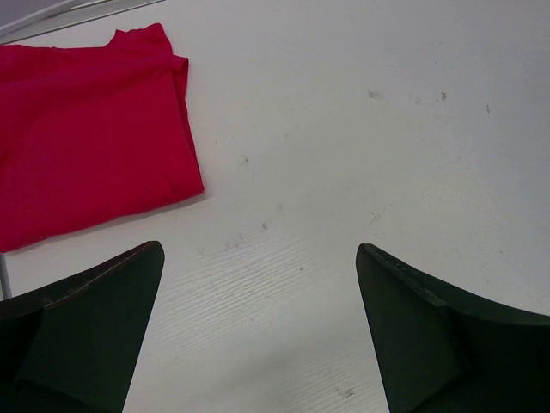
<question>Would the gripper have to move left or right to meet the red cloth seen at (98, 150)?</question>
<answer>left</answer>
